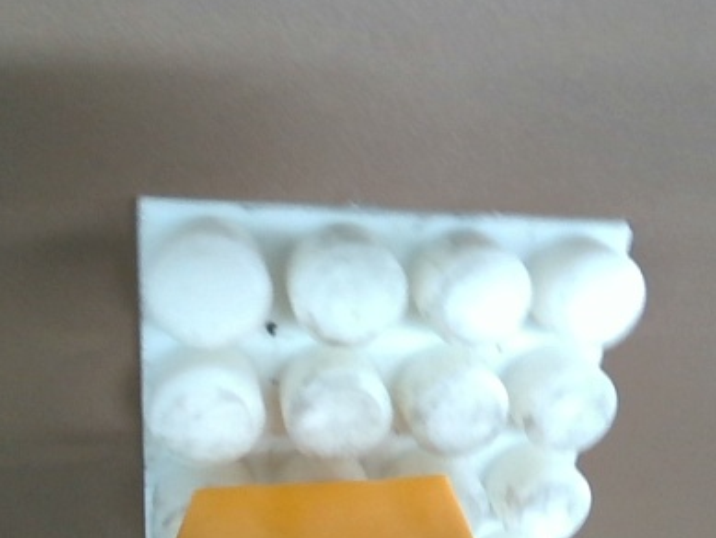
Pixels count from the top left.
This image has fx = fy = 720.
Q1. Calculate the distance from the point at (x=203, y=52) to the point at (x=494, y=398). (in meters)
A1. Best guess: 0.109 meters.

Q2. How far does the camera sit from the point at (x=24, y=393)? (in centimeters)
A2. Approximately 17.8 centimeters.

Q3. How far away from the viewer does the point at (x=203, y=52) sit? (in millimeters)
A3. Roughly 162 millimeters from the viewpoint.

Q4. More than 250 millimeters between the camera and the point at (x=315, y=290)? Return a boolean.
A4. False

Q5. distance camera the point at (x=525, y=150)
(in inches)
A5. It's roughly 7.3 inches from the lens.

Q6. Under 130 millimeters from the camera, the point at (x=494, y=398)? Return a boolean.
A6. False

